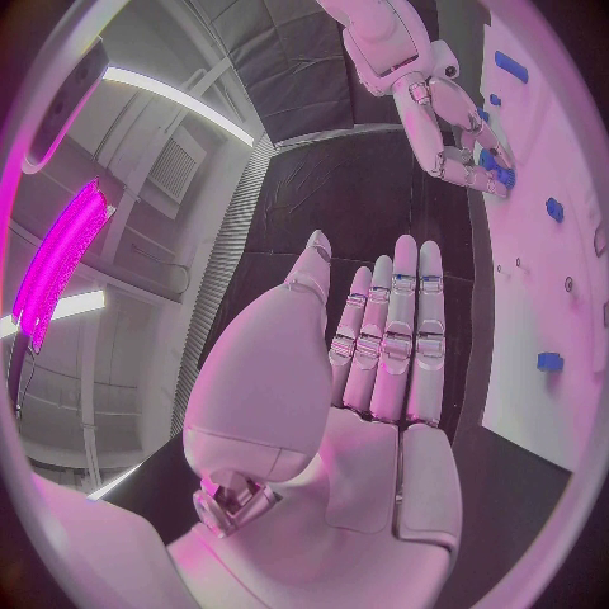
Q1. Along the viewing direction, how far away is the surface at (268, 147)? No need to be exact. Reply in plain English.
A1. That's 1.3 meters.

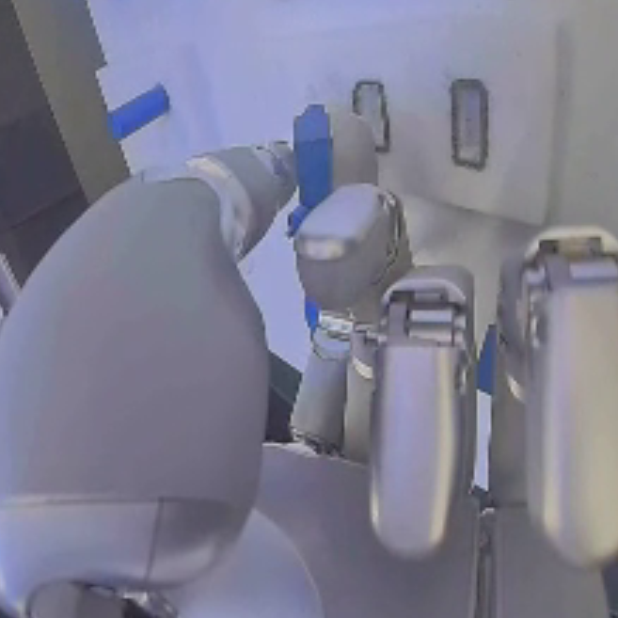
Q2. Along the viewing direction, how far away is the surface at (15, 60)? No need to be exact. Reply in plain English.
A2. That's 0.7 meters.

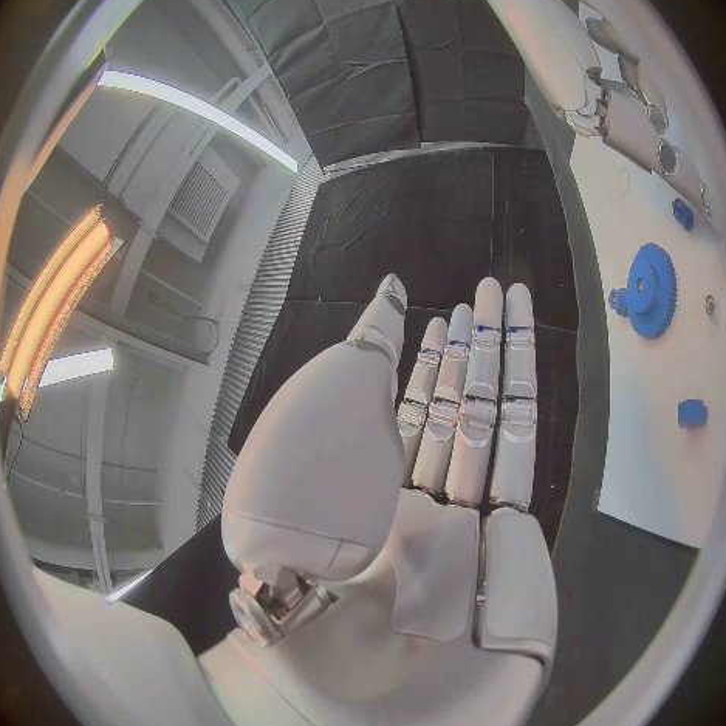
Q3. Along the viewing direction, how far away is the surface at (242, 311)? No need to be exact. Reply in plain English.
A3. That's 1.3 meters.

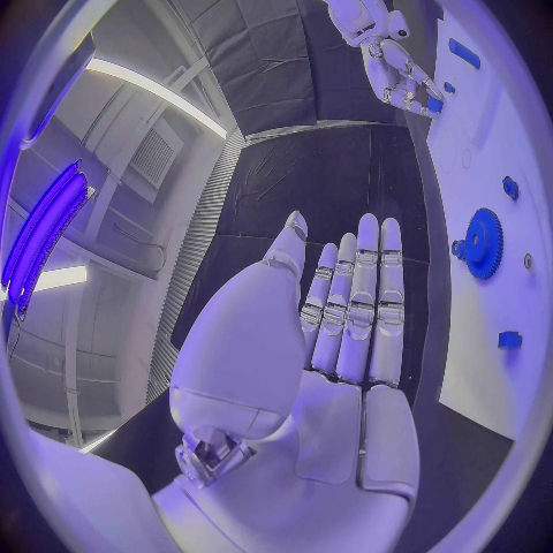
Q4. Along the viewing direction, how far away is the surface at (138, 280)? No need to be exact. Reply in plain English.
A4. That's 1.3 meters.

